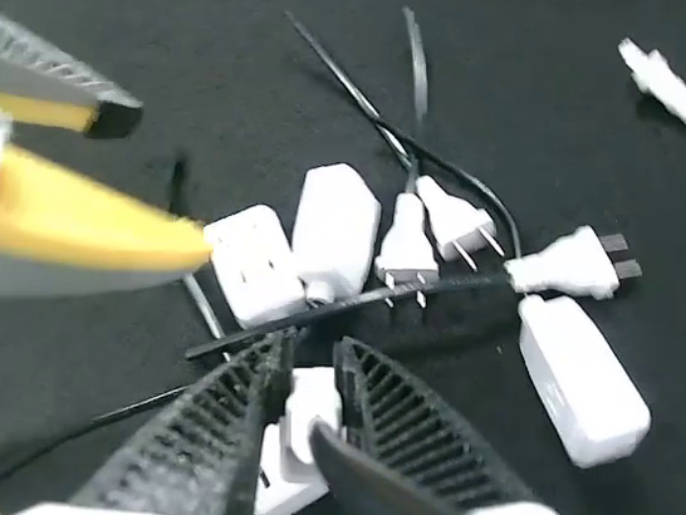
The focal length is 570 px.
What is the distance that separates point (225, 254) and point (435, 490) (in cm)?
15.7

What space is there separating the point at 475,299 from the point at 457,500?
0.476 feet

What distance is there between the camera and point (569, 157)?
248mm

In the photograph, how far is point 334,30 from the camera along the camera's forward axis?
1.004ft

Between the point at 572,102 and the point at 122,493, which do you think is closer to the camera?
the point at 122,493

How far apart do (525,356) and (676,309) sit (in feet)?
0.20

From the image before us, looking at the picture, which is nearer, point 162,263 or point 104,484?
point 104,484

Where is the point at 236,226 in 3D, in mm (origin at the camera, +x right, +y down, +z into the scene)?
(-43, -12, 231)

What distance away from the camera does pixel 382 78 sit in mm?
284

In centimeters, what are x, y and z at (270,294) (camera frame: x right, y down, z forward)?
(-2.8, 1.4, 21.7)

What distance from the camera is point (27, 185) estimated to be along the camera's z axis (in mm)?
120

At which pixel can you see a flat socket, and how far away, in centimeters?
[254, 280], 21.9 centimeters

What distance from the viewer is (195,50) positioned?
0.31 metres

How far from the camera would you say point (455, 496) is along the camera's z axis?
0.08 m

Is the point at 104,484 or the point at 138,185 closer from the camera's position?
the point at 104,484

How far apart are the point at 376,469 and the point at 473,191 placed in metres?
0.18

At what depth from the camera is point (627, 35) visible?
0.28m

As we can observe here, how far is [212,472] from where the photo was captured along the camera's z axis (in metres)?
0.09
